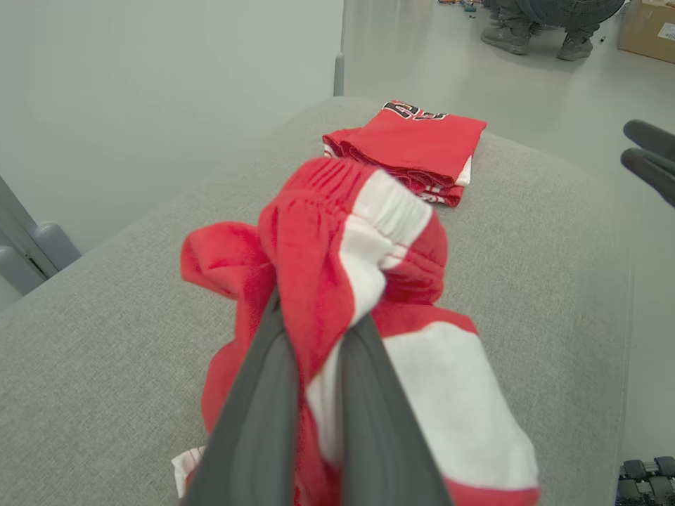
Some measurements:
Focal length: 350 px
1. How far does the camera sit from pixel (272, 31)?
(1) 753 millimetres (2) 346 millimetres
1
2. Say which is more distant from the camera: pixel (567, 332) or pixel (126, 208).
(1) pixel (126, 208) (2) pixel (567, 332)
1
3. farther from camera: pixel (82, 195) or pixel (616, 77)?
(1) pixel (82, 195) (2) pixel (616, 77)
2
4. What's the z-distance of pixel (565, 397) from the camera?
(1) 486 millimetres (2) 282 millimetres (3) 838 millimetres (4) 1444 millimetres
2
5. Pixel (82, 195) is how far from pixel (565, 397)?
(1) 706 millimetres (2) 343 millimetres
1
